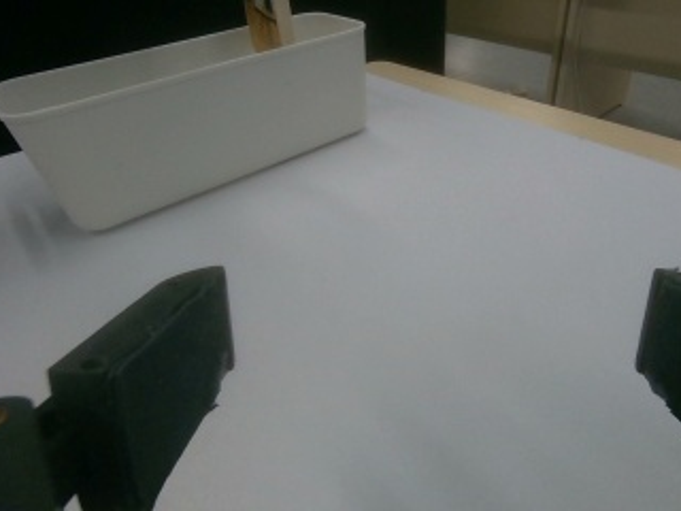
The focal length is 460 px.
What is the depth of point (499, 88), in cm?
245.6
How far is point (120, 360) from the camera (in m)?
0.060
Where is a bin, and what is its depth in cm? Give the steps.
Pixel: (184, 118)
Edges: (32, 163), (365, 52)
Size in pixels = sqrt((365 - 32)**2 + (163 - 52)**2) = 351 px
Real size ~ 26.2 cm
Depth = focal length * real size / size in pixels = 460 * 26.2 / 351 = 34.3 cm
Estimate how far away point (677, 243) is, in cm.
29.1
